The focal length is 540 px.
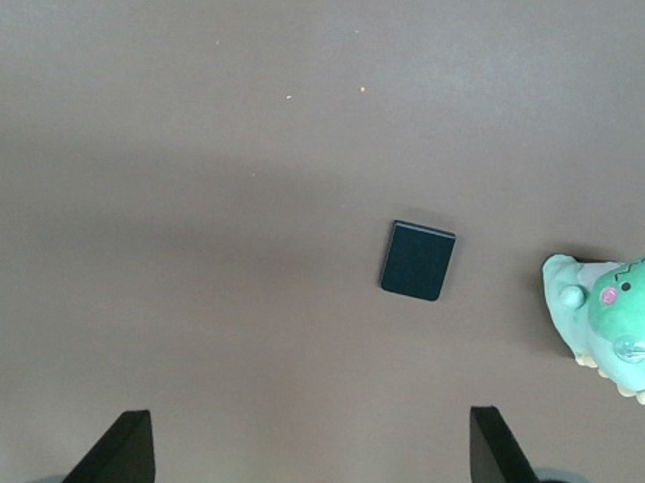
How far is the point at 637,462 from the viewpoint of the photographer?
67.4 centimetres

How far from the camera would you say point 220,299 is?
67.3cm

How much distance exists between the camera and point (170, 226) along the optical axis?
0.657 metres

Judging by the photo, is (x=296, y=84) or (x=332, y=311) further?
(x=332, y=311)

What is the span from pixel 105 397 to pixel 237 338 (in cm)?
19.9

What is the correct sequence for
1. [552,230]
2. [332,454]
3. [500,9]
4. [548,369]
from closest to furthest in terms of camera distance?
[500,9] < [552,230] < [548,369] < [332,454]

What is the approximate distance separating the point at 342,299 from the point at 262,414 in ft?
0.616

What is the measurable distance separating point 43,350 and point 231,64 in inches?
17.28

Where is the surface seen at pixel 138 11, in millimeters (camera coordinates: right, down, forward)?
(-205, -257, 601)

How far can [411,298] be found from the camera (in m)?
0.650

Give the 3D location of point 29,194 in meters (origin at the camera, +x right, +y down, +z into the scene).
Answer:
(-0.353, -0.058, 0.663)

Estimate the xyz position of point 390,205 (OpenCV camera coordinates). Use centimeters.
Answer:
(8.0, -4.3, 62.6)

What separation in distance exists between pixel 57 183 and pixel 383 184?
390mm

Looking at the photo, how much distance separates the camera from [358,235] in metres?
0.639

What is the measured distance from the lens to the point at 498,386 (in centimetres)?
66.7

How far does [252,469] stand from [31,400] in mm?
307

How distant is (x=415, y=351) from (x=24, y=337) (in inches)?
19.71

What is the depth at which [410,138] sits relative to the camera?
60.6cm

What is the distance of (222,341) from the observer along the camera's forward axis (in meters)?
0.687

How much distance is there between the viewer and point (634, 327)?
457 mm

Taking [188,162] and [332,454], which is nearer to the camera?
[188,162]

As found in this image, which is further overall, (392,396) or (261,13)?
(392,396)

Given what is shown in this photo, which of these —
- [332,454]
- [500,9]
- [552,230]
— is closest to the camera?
[500,9]
